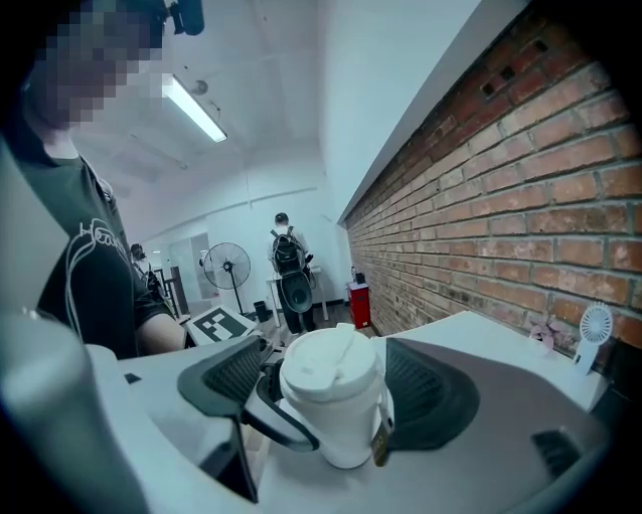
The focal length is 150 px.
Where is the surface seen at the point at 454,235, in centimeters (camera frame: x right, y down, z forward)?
(46.6, -7.6, 43.0)

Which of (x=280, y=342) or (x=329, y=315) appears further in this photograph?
(x=329, y=315)

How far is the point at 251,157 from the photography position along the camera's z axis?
241.9 cm

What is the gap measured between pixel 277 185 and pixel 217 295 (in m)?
2.418

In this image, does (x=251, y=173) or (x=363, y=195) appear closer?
(x=363, y=195)

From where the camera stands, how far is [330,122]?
127.6cm

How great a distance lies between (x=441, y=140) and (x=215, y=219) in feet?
10.579

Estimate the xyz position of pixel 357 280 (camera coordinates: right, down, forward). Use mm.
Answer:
(450, 283, 1814)

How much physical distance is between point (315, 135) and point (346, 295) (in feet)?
9.757

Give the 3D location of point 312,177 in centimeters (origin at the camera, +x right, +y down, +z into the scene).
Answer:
(-15.0, -139.9, 249.7)

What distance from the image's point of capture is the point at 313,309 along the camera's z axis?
8.372ft

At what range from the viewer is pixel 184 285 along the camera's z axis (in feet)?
8.733

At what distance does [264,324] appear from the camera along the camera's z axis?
86.59 inches

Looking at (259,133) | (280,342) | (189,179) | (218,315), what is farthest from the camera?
(189,179)

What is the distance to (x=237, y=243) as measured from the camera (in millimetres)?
2540

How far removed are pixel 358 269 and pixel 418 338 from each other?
5.595ft

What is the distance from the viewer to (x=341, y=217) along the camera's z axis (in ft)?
6.757

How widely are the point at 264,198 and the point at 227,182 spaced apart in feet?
2.762

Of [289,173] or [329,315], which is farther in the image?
[289,173]

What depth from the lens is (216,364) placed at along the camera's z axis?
0.048m

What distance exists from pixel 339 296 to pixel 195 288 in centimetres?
301.7

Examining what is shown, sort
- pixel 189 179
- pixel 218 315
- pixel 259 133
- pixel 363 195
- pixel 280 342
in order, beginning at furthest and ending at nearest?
pixel 189 179 > pixel 259 133 > pixel 280 342 > pixel 363 195 > pixel 218 315

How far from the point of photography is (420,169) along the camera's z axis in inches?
20.78
